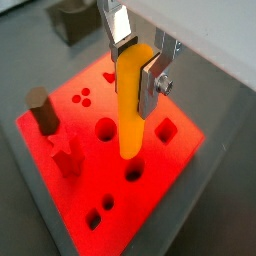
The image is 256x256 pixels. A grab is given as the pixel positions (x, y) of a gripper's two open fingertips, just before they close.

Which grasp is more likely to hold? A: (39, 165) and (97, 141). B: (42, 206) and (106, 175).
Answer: A

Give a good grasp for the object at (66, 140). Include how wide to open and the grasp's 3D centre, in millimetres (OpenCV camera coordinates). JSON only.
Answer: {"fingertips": [[49, 171], [87, 142]], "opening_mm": 58, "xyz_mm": [-77, 28, 218]}

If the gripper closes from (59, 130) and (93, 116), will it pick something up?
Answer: No

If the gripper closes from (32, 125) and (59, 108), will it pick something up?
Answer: Yes

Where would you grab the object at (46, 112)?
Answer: [[28, 125], [60, 104]]

